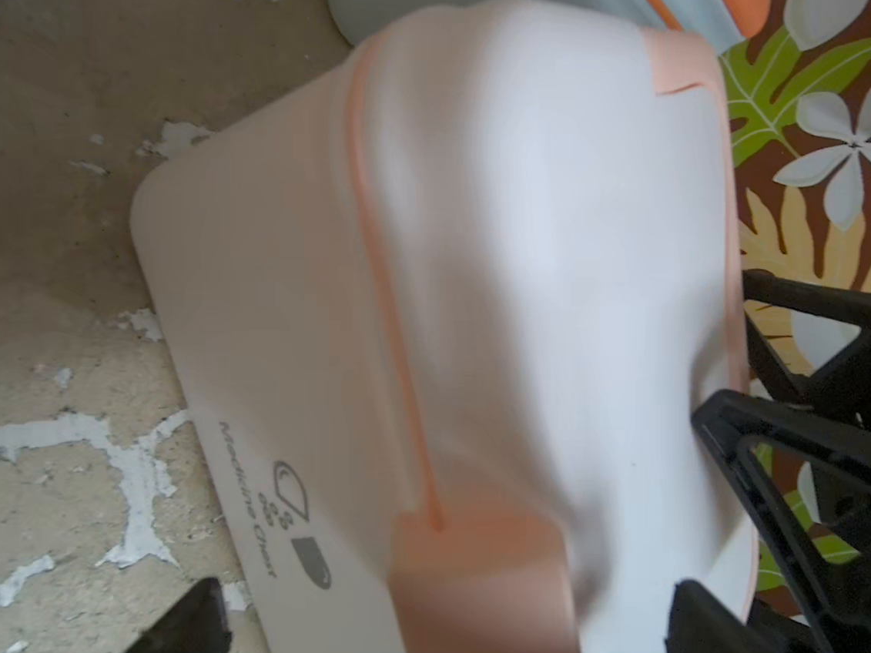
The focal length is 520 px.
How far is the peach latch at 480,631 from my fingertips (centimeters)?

0.7cm.

